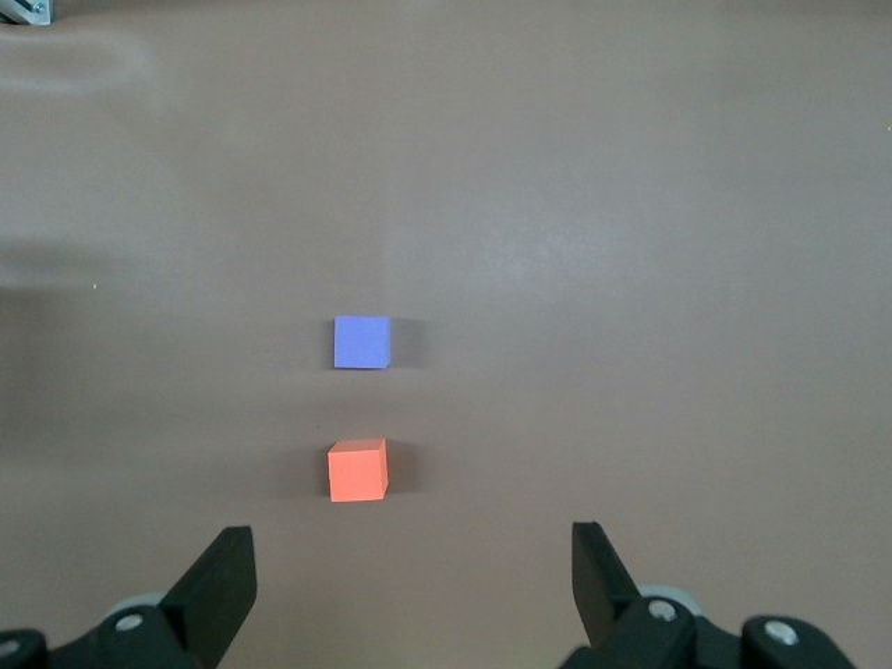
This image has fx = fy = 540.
Question: If the fingers spread to 10 centimeters, is the sky-blue block located at [360, 335] narrow enough for them?
Answer: yes

Question: I'm curious, is the orange block located at [357, 463] wider than 4 centimeters?
Answer: yes

Question: If the robot picked up the orange block located at [357, 463] and carried it over to the sky-blue block located at [360, 335], would it move up or down in the image?
Answer: up

